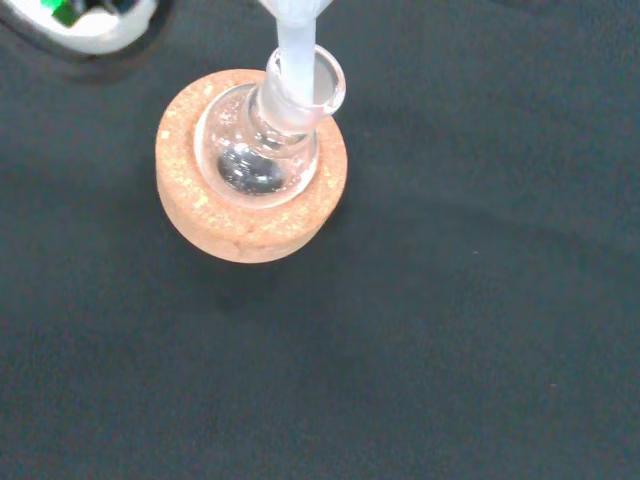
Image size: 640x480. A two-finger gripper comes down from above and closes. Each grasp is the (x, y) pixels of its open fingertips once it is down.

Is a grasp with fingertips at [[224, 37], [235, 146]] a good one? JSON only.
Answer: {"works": true}

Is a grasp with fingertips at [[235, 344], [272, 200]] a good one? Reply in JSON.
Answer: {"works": false, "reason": "finger_hits_object"}

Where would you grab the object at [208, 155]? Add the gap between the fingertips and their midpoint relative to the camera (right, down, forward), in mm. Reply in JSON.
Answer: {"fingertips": [[188, 75], [398, 85]], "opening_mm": 73, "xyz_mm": [-8, -54, 206]}

